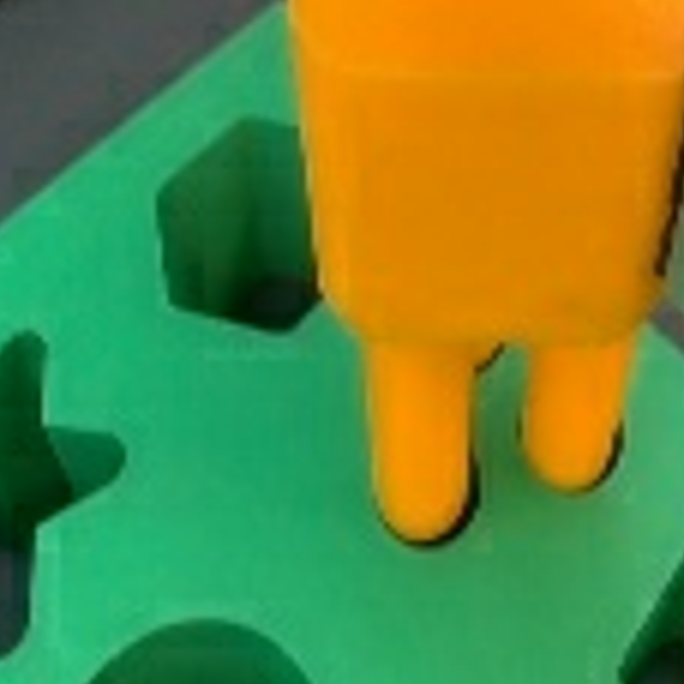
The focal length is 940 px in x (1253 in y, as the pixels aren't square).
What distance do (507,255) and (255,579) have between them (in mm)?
86

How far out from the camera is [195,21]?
33.7 centimetres

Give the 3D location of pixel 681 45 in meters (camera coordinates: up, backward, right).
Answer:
(0.026, -0.105, 0.040)

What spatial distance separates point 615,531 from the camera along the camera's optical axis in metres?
0.187

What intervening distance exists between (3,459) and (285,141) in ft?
0.290

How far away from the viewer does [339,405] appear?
0.206 meters

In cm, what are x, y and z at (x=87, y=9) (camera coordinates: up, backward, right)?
(8.9, -34.4, -8.9)

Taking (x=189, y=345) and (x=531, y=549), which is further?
(x=189, y=345)

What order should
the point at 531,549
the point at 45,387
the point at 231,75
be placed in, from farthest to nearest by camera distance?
the point at 231,75
the point at 45,387
the point at 531,549

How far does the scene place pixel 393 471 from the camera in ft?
0.568

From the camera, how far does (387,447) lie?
6.62 inches

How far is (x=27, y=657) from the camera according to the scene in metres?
0.187

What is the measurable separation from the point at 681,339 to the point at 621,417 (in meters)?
0.098

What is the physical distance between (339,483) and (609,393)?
59 millimetres

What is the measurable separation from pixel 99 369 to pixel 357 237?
0.104 m

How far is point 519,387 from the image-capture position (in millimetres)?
205

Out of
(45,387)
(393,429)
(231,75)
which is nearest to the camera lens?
(393,429)

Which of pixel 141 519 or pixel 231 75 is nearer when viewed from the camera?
pixel 141 519

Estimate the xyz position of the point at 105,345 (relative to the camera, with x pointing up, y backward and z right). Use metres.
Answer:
(0.000, -0.218, -0.052)

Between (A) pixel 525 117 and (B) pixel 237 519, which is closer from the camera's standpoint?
(A) pixel 525 117

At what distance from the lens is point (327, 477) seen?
198 millimetres

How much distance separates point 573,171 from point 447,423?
53mm

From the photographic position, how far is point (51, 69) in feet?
1.085
